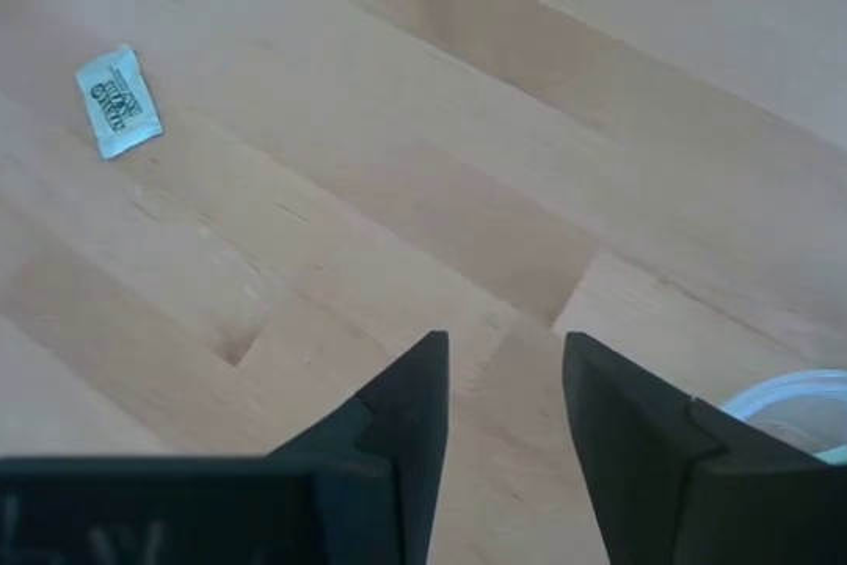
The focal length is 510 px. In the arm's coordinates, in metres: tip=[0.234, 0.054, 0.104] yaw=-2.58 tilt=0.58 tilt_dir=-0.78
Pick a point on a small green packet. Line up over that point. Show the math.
Small green packet: at (110, 80)
Spot straight below the gripper: (524, 379)
Offset right in the picture ≈ -0.223 m
Offset up in the picture ≈ 0.159 m
Picture right, in the arm's axes = (cos(yaw), sin(yaw)) = (cos(-2.58), sin(-2.58)) = (-0.846, -0.533)
Picture up, in the arm's axes = (-sin(yaw), cos(yaw)) = (0.533, -0.846)
Move = offset right · picture right + offset up · picture up = -0.223 · (-0.846, -0.533) + 0.159 · (0.533, -0.846) = (0.273, -0.016) m
Target = tip + move = (0.234, 0.054) + (0.273, -0.016) = (0.507, 0.038) m
Length of the move = √(0.273² + (-0.016)²) = 0.273 m
Lined up already (within 0.02 m)? 0.273 ≥ 0.02, so no
